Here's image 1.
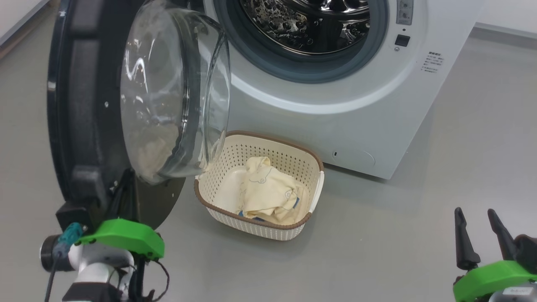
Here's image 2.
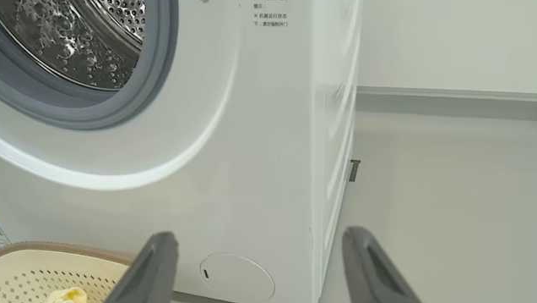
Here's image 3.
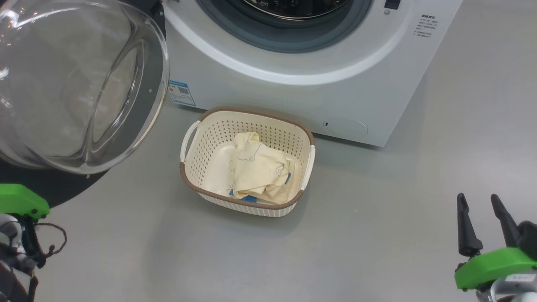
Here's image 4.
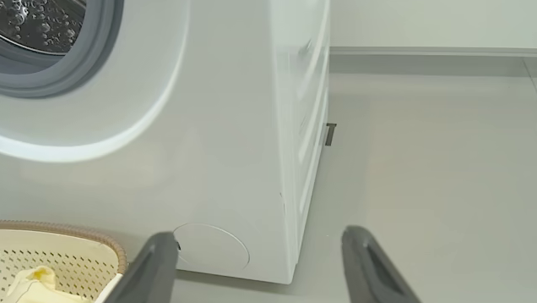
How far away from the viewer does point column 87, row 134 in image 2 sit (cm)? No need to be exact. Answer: 52 centimeters.
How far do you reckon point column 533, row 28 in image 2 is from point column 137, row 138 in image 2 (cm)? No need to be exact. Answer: 85 centimeters.
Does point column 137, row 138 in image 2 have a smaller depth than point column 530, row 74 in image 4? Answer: Yep.
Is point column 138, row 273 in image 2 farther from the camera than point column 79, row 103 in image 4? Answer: Nope.
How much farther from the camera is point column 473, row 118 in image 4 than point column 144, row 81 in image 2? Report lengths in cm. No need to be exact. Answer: 45 centimeters.
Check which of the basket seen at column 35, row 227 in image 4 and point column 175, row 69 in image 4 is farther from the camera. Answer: The basket seen at column 35, row 227 in image 4.
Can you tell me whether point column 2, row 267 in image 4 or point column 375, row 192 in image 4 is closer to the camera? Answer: Point column 2, row 267 in image 4.
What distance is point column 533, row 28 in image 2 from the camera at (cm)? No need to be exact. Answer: 90 centimeters.
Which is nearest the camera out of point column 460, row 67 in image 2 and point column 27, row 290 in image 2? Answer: Point column 27, row 290 in image 2.
